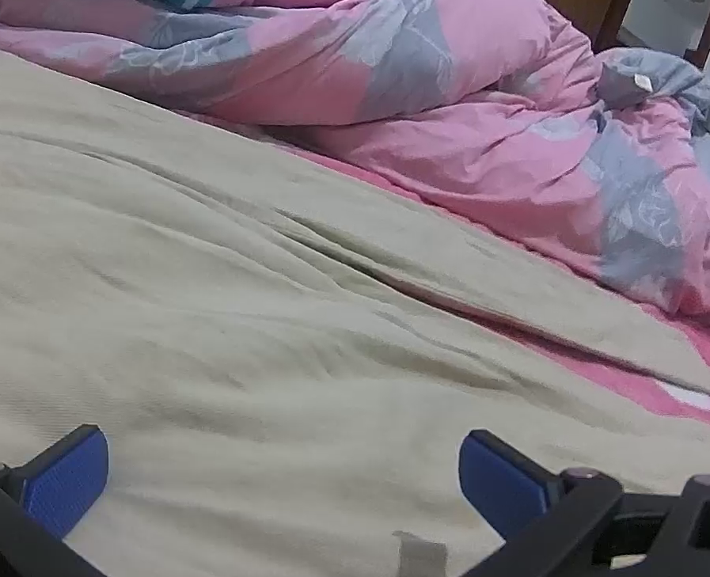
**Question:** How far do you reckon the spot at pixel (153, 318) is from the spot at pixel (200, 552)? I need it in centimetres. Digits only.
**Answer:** 9.4

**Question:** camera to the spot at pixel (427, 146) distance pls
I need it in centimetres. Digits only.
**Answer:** 68.5

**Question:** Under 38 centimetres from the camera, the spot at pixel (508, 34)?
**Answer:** No.

